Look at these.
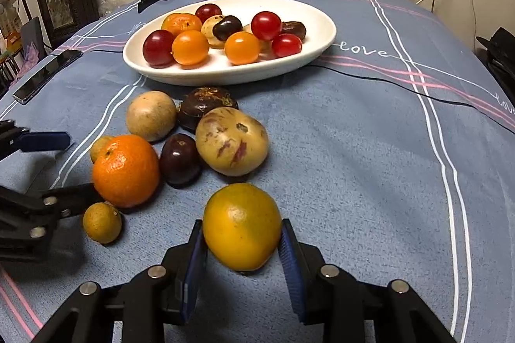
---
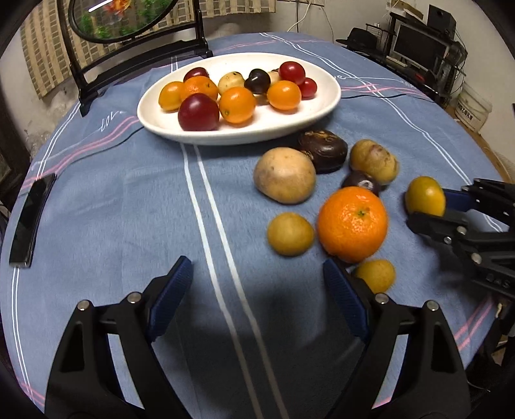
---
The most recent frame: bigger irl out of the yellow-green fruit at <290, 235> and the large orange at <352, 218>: the large orange
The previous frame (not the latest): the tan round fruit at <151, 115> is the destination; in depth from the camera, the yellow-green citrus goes farther
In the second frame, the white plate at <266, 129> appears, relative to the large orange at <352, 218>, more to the left.
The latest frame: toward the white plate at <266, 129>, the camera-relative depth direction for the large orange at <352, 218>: farther
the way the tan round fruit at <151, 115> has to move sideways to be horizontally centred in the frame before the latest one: right.
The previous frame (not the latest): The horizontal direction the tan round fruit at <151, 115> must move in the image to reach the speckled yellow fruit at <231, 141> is right.
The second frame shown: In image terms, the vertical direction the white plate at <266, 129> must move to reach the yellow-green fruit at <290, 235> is down.
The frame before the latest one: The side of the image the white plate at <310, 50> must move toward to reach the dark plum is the left.
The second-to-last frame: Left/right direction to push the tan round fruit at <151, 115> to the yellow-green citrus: right.
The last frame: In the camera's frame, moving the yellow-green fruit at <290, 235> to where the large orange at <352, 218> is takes 32 mm right, 9 mm up and 13 mm back.
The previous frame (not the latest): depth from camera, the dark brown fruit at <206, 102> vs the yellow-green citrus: farther
